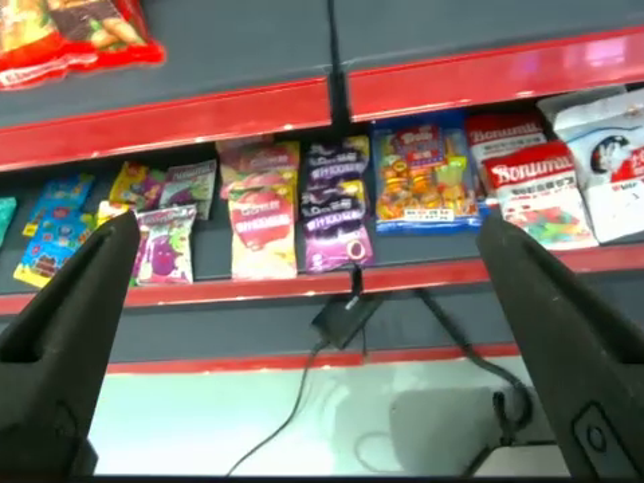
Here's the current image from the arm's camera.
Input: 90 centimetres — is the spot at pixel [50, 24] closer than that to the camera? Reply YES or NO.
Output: YES
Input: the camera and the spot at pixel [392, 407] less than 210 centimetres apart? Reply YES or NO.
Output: YES
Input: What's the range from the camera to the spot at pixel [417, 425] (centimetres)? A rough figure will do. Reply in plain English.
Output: Depth: 106 centimetres.
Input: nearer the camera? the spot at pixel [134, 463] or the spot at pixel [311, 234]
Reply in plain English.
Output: The spot at pixel [311, 234].
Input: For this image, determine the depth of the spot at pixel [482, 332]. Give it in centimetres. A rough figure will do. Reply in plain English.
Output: Roughly 107 centimetres from the viewpoint.
